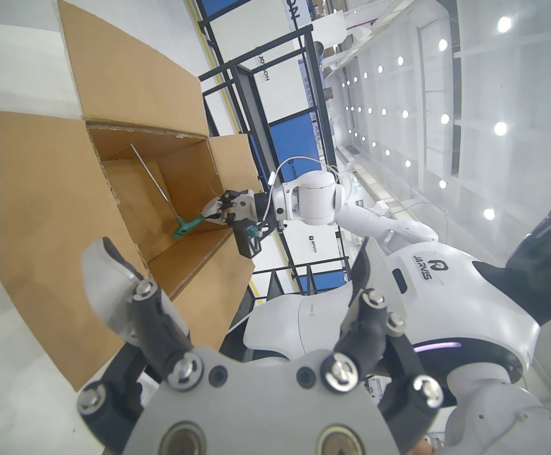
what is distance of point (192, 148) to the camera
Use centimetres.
About 47.4 centimetres.
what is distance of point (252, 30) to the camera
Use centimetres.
About 235.7 centimetres.
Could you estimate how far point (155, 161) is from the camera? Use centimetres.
About 50.0 centimetres.
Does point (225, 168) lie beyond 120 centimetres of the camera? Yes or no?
No.
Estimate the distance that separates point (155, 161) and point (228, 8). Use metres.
About 3.024 metres.
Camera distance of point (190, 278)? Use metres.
About 0.325 metres.
